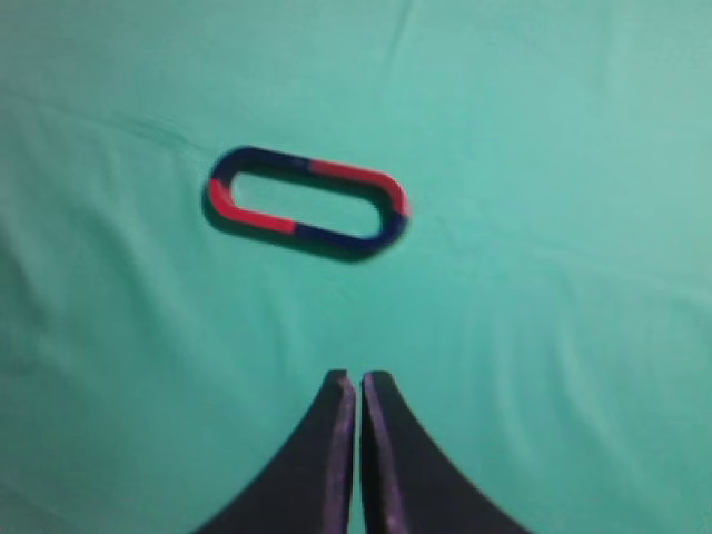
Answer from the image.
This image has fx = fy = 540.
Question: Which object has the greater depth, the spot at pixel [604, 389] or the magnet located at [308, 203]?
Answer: I'd go with the magnet located at [308, 203].

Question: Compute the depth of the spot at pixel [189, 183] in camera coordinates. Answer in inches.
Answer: Roughly 19.0 inches.

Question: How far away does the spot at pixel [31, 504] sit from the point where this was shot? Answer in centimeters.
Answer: Approximately 46.0 centimeters.

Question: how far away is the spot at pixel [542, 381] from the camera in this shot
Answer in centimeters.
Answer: Around 38.2 centimeters.

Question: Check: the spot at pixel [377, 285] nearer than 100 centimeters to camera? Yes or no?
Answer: Yes

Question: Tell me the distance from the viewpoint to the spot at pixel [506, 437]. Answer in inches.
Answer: Depth: 15.1 inches.

